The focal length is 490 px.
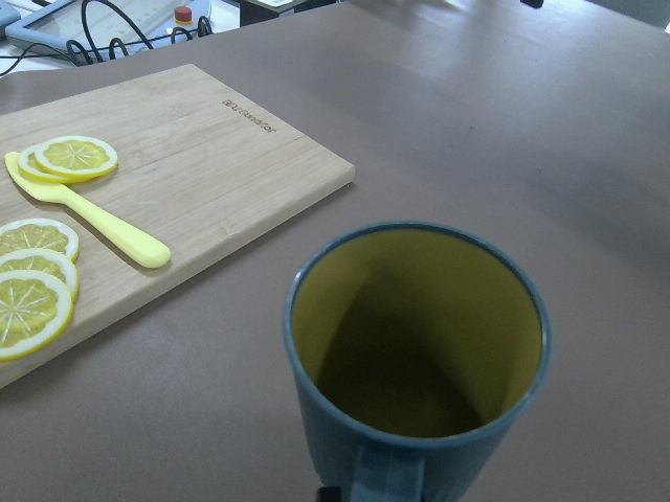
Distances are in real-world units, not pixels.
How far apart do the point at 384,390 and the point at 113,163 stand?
11.42 inches

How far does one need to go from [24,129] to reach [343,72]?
374 millimetres

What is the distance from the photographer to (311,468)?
264mm

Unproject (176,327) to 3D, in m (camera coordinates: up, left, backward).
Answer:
(-0.047, 0.102, -0.312)

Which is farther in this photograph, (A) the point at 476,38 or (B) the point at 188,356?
(A) the point at 476,38

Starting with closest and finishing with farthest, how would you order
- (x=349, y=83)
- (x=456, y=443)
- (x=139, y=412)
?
(x=456, y=443), (x=139, y=412), (x=349, y=83)

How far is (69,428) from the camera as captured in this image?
25.7cm

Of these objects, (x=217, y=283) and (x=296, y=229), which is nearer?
(x=217, y=283)

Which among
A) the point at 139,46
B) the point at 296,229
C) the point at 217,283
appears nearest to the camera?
the point at 217,283

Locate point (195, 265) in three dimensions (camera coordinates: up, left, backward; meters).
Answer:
(-0.008, 0.097, -0.338)

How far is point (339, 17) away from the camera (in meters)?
0.768

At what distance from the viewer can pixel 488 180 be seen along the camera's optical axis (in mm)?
501

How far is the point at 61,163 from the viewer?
36.3 centimetres

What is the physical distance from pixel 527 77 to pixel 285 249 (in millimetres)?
530

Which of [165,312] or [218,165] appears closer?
[165,312]

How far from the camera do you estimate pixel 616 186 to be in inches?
21.00

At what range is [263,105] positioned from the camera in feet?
1.755

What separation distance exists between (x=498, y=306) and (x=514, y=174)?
1.311ft

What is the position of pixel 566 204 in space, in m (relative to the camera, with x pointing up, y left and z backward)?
(0.050, -0.234, -0.492)

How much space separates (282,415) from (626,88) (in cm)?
76.0

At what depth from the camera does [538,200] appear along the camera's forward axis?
0.488m

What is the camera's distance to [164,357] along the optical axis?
0.295 meters

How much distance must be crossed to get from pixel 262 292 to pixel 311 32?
49.9 centimetres
